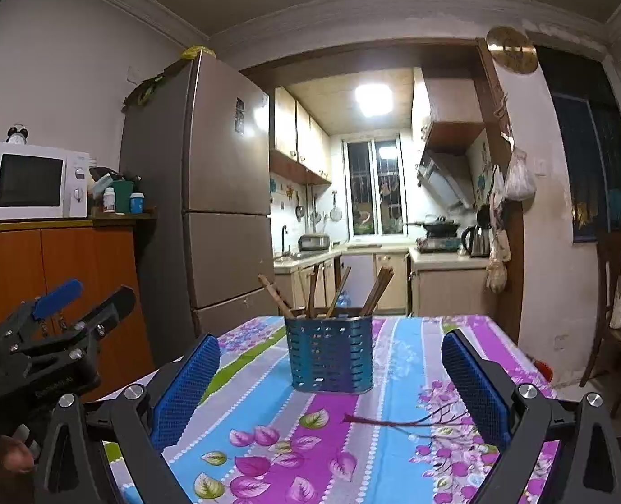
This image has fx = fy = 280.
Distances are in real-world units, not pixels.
The segment joining point x=460, y=442 and point x=471, y=41 has a length of 185 centimeters.
The Euclidean distance from point x=440, y=128 to point x=567, y=238 measures 106 centimeters.
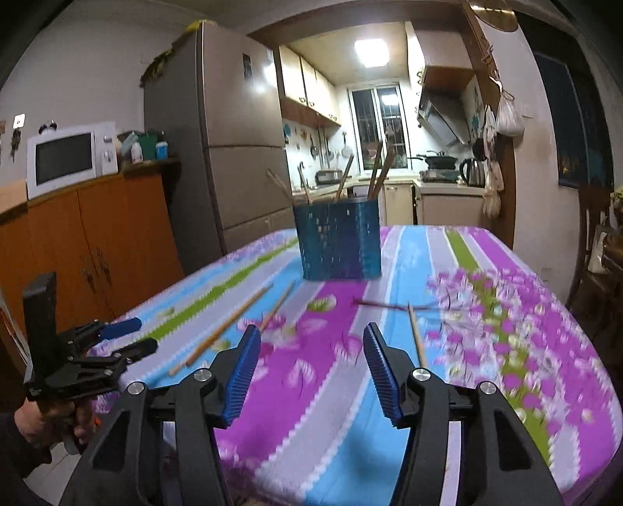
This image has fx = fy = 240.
The segment joining point x=388, y=366 and point x=412, y=176 has a length of 327 centimeters.
The Euclidean distance from point x=291, y=413 to point x=299, y=136 measures 310 centimeters.
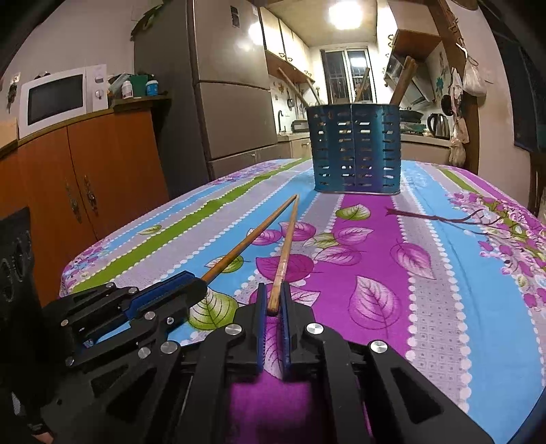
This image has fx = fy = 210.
The segment joining point x=318, y=84 and point x=283, y=171 has a length of 319 centimeters.
The Euclidean distance from point x=191, y=77 to point x=328, y=82 measures 290 centimeters.
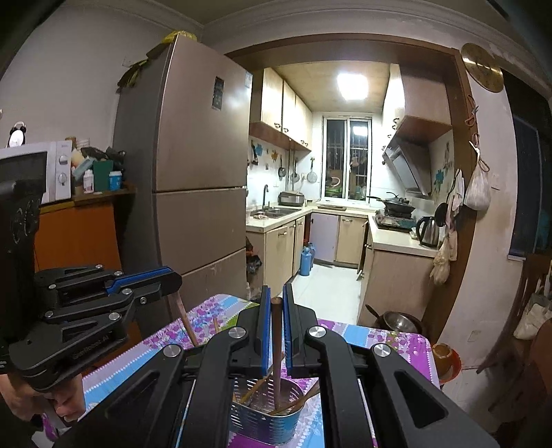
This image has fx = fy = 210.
The segment joining point x=366, y=207 and point x=421, y=116 has a length of 205 centimeters.
The Euclidean distance from point x=373, y=386 to point x=292, y=70 measures 236 centimeters.
